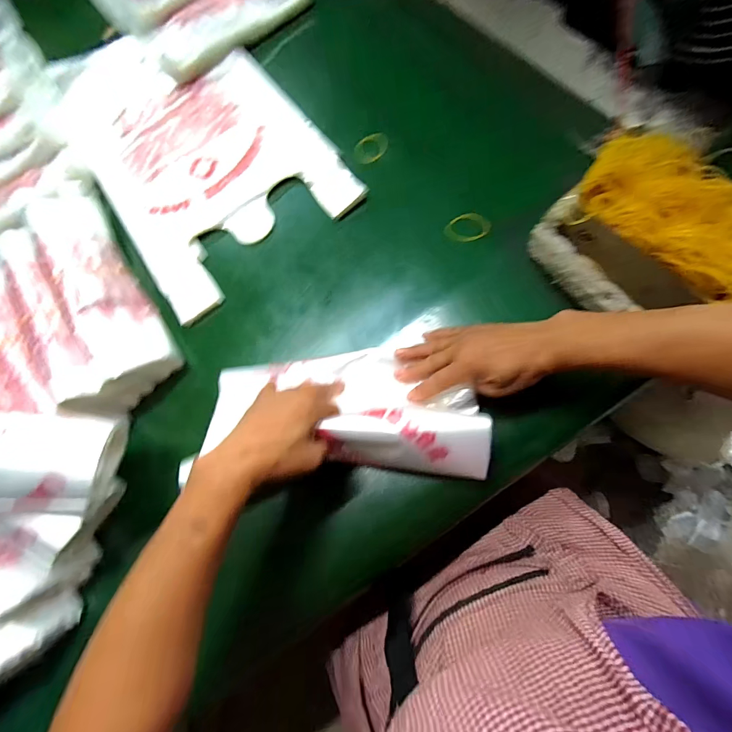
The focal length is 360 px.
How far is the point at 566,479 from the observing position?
3.046ft

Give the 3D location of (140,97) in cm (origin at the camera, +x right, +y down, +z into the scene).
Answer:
(-36.2, -43.0, 58.0)

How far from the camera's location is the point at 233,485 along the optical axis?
27.4 centimetres

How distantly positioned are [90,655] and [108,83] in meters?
0.77

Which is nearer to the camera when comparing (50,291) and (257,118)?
(50,291)

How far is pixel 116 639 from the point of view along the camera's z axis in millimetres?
222

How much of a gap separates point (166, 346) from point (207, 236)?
0.562 feet

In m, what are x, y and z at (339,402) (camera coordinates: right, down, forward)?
(-0.029, 0.040, 0.403)

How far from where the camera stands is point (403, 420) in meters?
0.34

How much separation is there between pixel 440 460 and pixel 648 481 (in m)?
0.87

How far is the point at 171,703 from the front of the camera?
0.23 metres

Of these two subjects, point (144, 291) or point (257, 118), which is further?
point (257, 118)

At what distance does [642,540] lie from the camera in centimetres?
88.4

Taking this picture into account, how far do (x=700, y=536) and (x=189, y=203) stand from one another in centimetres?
127.3

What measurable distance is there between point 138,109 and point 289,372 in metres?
0.52

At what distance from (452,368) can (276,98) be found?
0.52 meters

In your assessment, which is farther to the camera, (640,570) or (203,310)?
(203,310)

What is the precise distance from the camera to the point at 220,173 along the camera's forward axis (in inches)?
21.20

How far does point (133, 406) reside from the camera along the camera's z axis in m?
0.45

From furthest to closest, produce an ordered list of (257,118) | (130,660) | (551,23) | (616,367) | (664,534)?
1. (664,534)
2. (257,118)
3. (551,23)
4. (616,367)
5. (130,660)

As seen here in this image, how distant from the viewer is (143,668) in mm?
218

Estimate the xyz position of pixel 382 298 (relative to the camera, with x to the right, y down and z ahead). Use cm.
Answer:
(2.0, -8.4, 45.1)

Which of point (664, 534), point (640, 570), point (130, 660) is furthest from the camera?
point (664, 534)
